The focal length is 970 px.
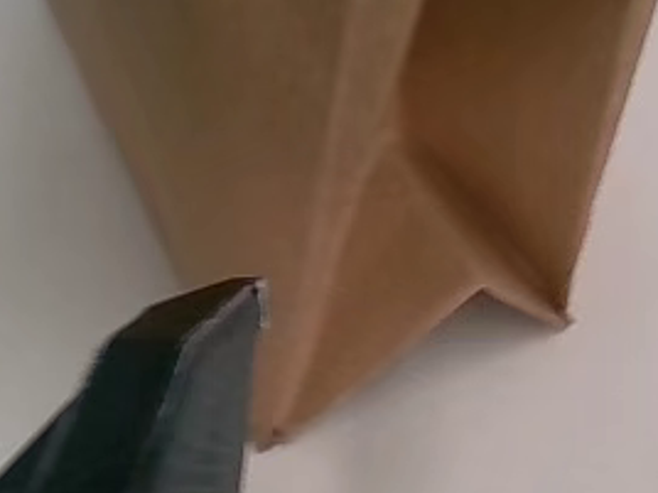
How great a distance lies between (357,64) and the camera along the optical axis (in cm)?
14.4

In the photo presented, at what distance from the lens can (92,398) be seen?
7.2cm

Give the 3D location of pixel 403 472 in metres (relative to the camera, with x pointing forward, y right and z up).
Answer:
(0.185, 0.014, -0.043)

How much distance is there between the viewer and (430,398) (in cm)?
19.4

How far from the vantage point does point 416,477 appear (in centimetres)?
18.4

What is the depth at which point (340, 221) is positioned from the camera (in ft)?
0.528

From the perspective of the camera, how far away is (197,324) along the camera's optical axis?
0.081 metres

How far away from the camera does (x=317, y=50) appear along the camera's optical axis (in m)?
0.148

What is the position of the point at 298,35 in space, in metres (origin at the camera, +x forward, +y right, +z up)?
(0.151, -0.004, 0.033)

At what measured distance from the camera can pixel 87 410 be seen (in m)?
0.071

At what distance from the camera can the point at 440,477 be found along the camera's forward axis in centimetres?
18.4
